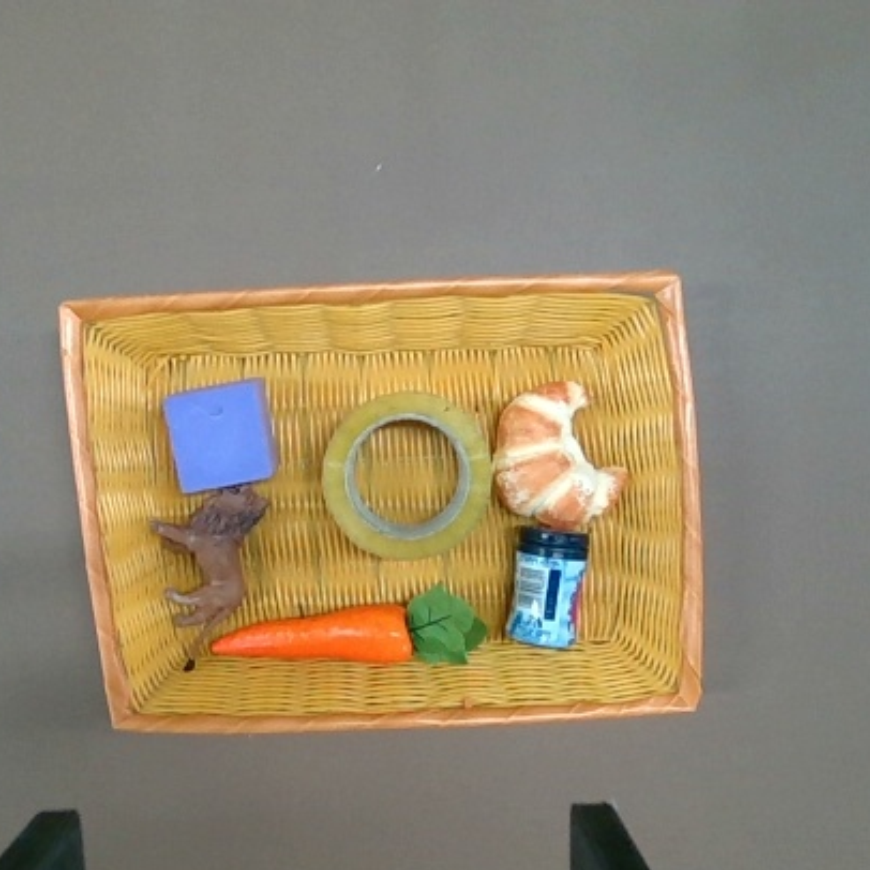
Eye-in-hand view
A gripper closing on the tape @ (395, 541) needs an opening of about 11 cm.
Edge to edge, the yellow tray @ (472, 341) spans 40 cm.
The tape @ (395, 541) appears at a camera distance of 57 cm.
Measured in 3D, the distance from the yellow tray @ (472, 341) to the tape @ (395, 541) is 15 cm.
